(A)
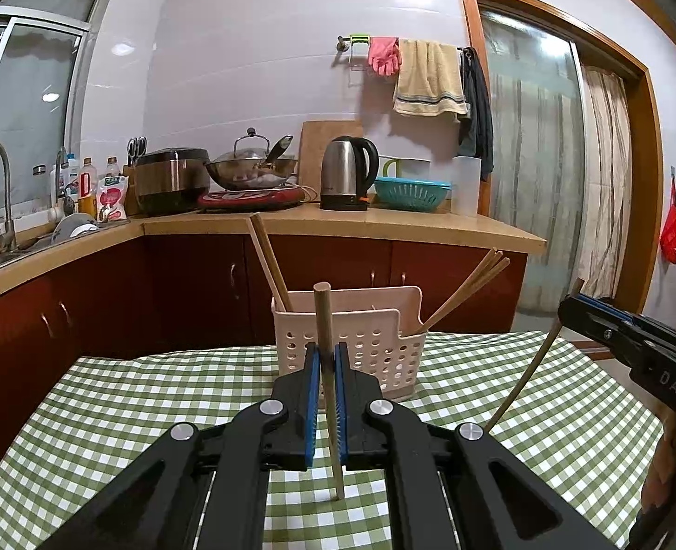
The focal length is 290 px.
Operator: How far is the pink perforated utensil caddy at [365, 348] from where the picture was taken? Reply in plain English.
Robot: Depth: 0.315 m.
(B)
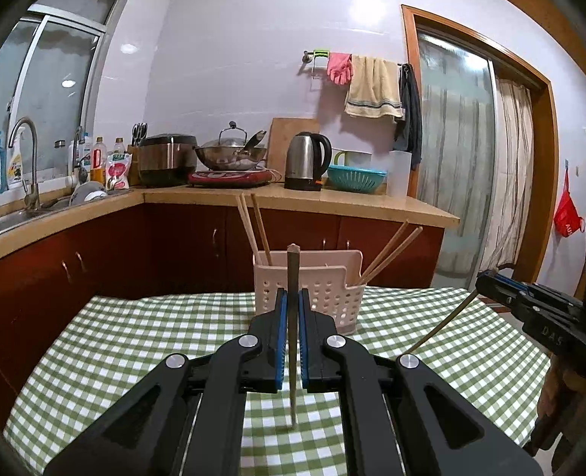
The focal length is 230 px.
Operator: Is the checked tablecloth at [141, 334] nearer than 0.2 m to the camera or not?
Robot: No
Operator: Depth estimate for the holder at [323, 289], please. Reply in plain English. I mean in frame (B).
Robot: I'd estimate 0.348 m.
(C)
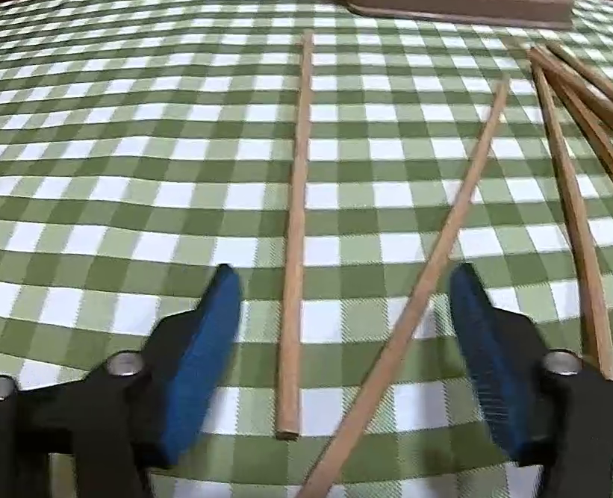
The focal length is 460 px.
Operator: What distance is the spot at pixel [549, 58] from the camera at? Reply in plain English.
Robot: About 0.248 m.
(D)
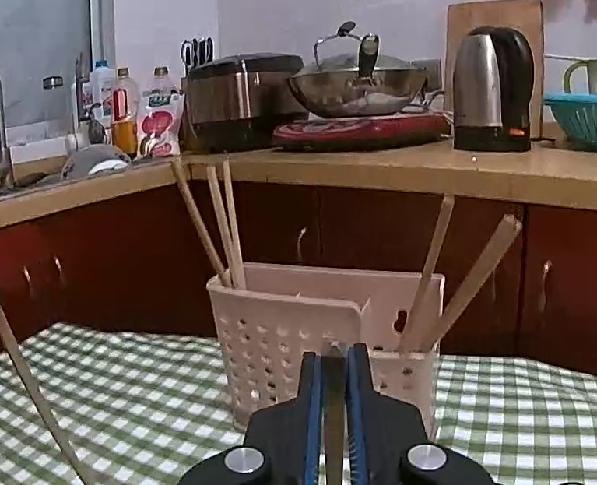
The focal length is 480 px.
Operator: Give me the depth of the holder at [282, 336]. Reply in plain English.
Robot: That's 0.363 m.
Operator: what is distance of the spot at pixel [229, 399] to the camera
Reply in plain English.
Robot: Depth: 0.474 m.
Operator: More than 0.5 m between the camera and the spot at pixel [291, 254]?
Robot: Yes
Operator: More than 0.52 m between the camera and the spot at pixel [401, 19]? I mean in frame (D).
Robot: Yes
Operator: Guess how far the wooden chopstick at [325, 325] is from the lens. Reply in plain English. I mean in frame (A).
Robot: That's 0.113 m.
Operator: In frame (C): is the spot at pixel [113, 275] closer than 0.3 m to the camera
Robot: Yes
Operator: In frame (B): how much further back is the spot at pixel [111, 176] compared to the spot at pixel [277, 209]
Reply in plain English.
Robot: 0.130 m behind.
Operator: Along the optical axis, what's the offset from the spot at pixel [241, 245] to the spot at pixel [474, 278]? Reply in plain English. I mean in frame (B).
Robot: The spot at pixel [474, 278] is 0.602 m farther back.
